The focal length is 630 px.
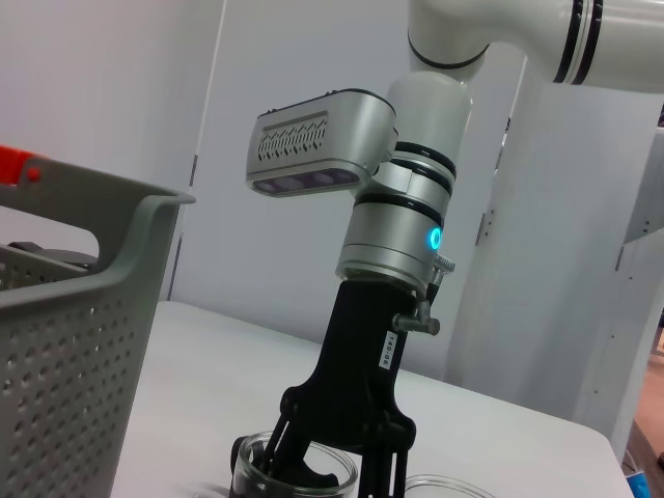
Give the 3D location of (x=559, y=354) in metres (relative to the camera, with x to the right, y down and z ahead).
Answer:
(0.337, 0.146, 0.919)

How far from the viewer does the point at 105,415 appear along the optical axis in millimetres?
324

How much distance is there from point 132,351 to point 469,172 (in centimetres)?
56.1

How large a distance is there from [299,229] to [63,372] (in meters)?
0.580

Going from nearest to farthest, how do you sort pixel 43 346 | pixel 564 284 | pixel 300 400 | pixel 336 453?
pixel 43 346
pixel 300 400
pixel 336 453
pixel 564 284

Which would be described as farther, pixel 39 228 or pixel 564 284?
pixel 564 284

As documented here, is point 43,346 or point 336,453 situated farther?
point 336,453

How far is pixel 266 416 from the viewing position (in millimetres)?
556

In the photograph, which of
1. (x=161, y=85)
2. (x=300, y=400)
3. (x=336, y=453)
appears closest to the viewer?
(x=300, y=400)

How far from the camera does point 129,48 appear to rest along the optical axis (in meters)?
0.681

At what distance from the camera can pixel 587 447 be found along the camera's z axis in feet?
2.170

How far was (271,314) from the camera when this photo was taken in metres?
0.857

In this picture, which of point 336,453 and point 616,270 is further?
point 616,270

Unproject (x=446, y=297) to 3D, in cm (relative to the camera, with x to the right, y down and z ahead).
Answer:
(15.5, 5.6, 81.1)

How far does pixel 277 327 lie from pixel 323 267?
104mm

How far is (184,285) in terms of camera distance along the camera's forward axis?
0.880m

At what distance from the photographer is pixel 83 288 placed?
0.841 feet

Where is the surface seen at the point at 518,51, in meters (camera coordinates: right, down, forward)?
(0.234, -0.246, 0.775)

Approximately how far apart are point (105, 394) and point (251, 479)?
108mm

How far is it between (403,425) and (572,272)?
61.0cm

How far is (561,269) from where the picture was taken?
0.879 m

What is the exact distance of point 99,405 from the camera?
0.312m

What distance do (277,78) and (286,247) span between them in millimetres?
223
